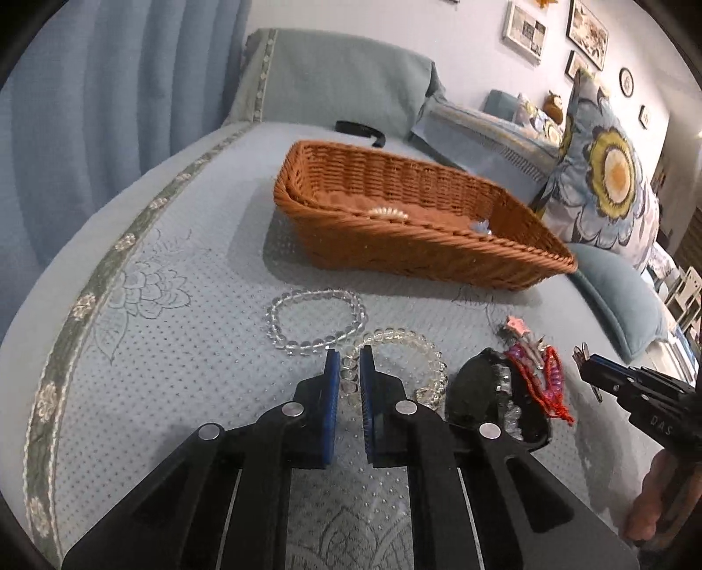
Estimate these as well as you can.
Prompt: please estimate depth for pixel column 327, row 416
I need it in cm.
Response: About 7.8 cm from the camera.

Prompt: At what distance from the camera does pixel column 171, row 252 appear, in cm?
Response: Somewhere near 19.2 cm.

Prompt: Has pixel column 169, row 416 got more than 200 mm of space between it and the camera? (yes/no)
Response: no

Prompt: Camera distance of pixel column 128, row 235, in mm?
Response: Close to 202 mm.

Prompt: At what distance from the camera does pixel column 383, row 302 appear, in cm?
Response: About 19.6 cm.

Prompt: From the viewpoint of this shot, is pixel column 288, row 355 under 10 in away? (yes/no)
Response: yes

